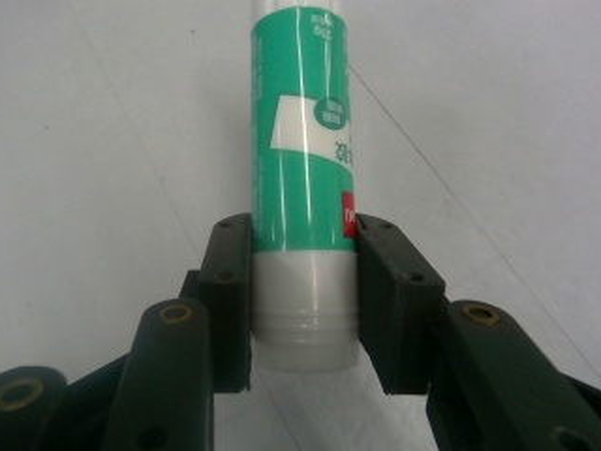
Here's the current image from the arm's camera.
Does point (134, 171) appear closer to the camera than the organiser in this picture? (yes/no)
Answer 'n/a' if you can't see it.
n/a
Distance from camera: which is greater, point (515, 130) or the glue stick? Answer 'n/a' if you can't see it.
point (515, 130)
